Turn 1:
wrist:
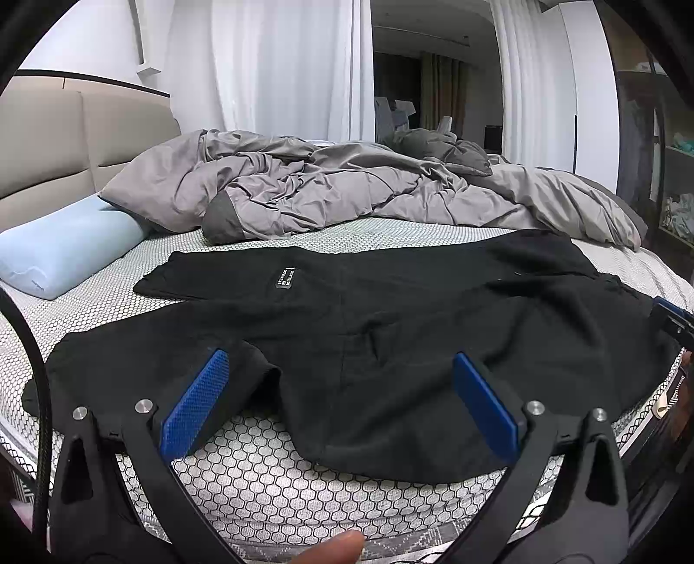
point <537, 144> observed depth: 2086 millimeters
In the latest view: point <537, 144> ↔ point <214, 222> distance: 3220 millimeters
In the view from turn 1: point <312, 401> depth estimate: 190 millimeters
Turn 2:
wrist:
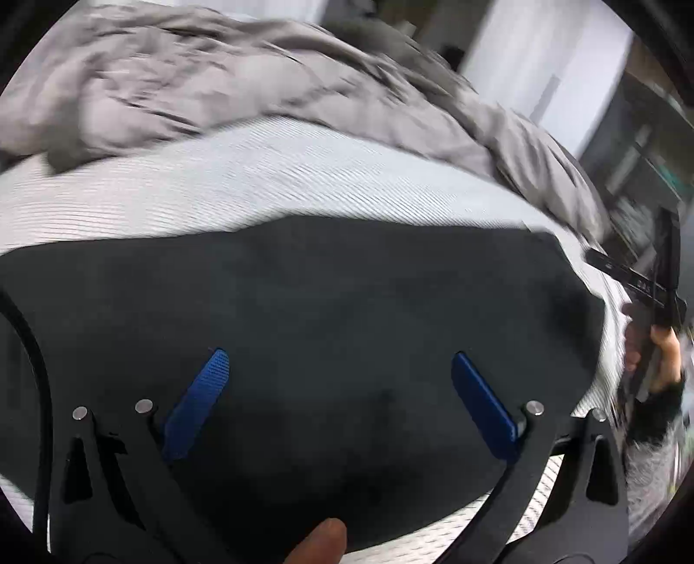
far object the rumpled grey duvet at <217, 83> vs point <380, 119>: Point <380, 119>
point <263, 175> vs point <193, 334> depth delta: 168 millimeters
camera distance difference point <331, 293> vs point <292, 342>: 35 millimeters
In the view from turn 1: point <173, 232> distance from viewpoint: 659 millimeters
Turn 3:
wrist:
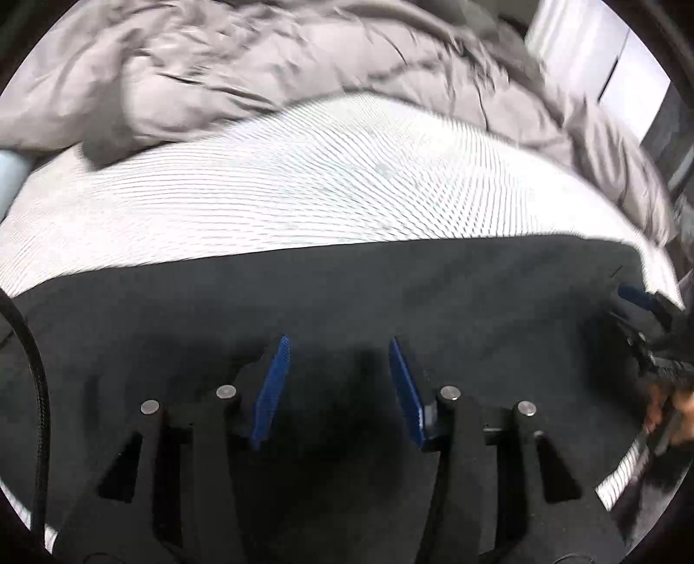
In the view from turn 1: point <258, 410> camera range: 194 millimeters
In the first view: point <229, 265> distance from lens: 455 millimeters
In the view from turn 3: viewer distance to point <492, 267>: 210 millimeters
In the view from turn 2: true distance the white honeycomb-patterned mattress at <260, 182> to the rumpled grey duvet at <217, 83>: 243 millimeters
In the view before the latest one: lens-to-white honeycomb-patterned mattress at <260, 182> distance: 312 millimeters
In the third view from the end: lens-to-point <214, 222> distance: 586 millimeters
